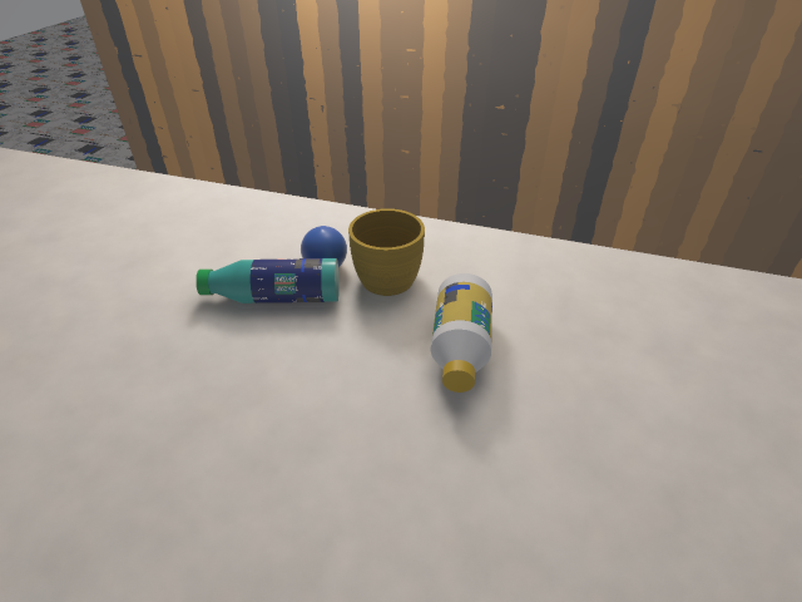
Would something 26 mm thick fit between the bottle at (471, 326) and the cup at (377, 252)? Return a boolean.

true

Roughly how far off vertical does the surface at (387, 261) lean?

2 degrees

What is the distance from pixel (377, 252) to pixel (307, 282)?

85 mm

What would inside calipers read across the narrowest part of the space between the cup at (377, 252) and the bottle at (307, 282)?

17 mm

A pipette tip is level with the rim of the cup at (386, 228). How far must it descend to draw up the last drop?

70 mm

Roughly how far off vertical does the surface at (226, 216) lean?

90 degrees

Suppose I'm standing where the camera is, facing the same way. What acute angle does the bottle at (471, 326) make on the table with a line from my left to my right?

82 degrees

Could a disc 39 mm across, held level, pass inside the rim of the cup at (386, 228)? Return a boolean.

true

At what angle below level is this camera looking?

40 degrees

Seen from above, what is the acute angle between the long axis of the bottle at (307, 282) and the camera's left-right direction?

2 degrees

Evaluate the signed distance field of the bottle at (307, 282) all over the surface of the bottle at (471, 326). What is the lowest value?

113 mm

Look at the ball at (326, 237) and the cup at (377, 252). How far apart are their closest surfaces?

12 mm

